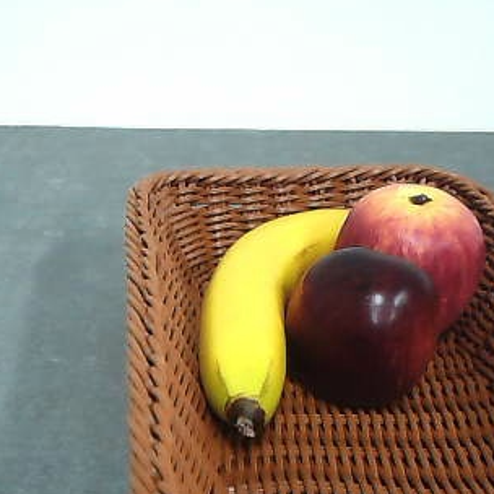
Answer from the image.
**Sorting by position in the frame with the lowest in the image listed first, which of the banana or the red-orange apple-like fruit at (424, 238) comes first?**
The banana.

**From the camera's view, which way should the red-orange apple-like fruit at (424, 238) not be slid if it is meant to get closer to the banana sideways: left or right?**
Right.

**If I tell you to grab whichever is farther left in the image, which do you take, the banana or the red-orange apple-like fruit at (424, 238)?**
The banana.

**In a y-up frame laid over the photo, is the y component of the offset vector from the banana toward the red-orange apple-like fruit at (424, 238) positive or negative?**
Positive.

